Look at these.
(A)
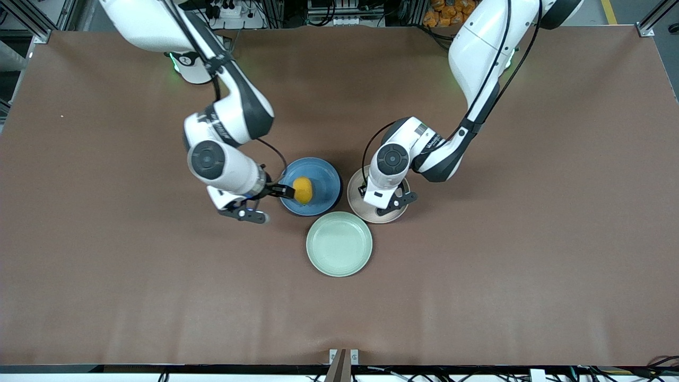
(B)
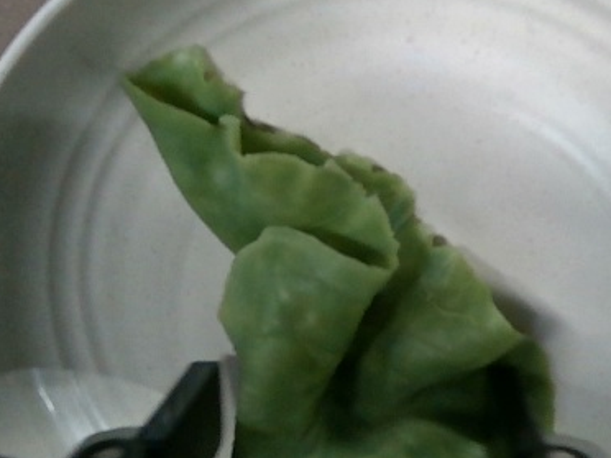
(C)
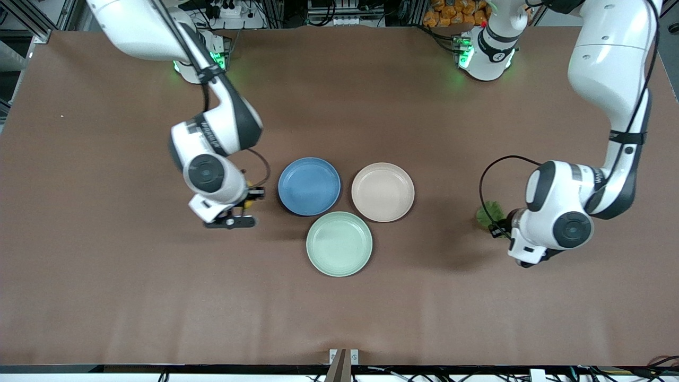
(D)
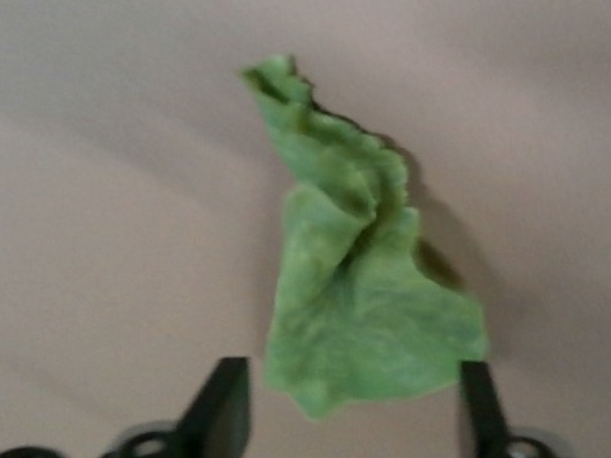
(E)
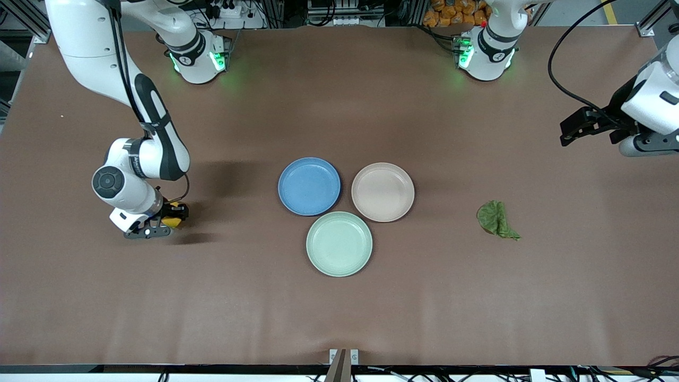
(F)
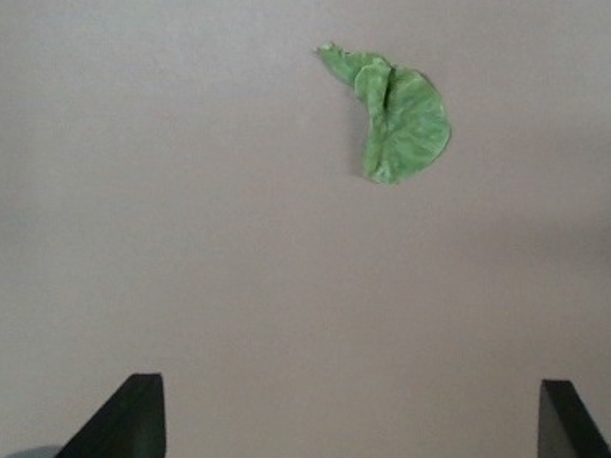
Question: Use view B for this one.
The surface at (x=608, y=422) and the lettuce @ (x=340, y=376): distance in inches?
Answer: 2.6

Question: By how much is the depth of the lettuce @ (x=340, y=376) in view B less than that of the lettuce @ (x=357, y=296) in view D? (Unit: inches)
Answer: 3.9

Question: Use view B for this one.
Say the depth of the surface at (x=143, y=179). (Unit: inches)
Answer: 5.7

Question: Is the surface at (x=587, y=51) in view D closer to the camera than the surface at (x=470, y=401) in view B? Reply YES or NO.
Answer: NO

